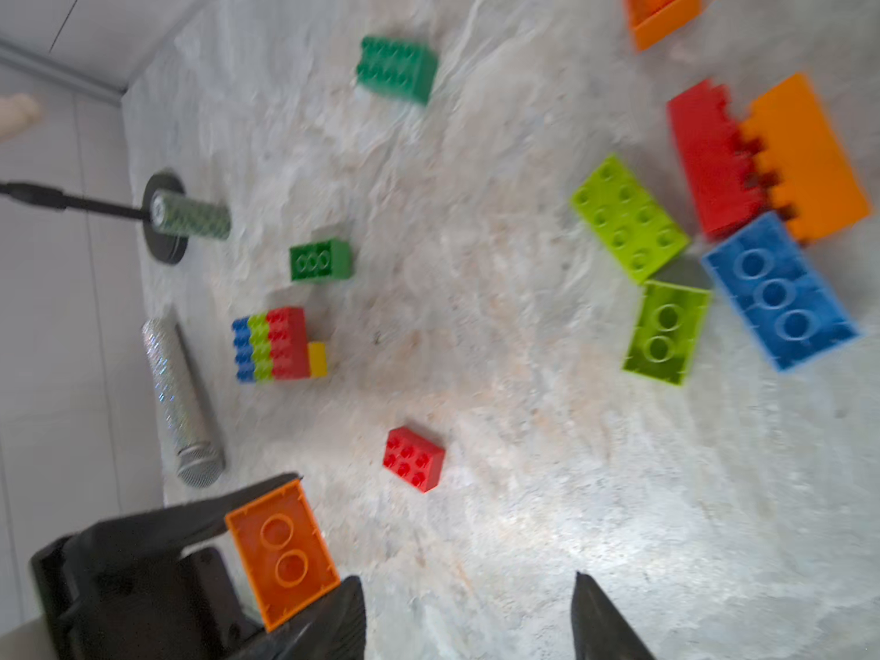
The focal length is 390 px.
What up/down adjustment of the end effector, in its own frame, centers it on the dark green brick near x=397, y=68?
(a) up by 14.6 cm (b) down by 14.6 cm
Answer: a
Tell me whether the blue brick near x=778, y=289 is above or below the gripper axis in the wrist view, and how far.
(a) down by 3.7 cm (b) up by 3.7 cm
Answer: b
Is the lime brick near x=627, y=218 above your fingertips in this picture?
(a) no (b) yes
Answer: b
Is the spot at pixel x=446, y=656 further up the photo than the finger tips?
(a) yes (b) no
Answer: b
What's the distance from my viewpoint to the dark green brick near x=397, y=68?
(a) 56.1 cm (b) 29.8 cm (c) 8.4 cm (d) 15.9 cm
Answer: b
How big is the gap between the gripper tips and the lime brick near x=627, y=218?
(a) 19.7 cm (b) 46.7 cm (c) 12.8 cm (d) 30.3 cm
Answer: a
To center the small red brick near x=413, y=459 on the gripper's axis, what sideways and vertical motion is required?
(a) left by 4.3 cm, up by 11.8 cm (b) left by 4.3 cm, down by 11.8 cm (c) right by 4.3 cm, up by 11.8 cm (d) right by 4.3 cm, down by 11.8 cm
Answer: b
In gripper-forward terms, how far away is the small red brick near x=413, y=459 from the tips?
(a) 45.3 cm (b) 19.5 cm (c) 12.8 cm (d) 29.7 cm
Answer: b
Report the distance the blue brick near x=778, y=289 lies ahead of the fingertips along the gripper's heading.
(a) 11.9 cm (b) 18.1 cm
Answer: a
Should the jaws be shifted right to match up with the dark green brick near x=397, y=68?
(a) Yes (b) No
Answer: b
